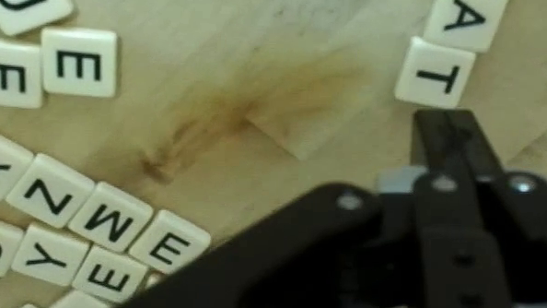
Give the depth of the point at (122, 17) relative to the camera. Measure in m. Leave out the unit.

0.177

How far is the point at (50, 207) from me, looking through this camera, in m? Leave out the unit.

0.206

For this image, determine the depth of the point at (546, 133). Measure in m. Leave out the unit.

0.201

I'm wondering how far the point at (457, 71) is from the point at (122, 17). Measure in m. Leave out the unit.

0.093

How far from the camera would you say the point at (137, 57) is, in m? Leave out the unit.

0.183

nearer the camera? the point at (370, 8) or the point at (521, 188)

point at (521, 188)

please estimate depth for the point at (457, 71)
Measure in m. Leave out the unit.

0.186

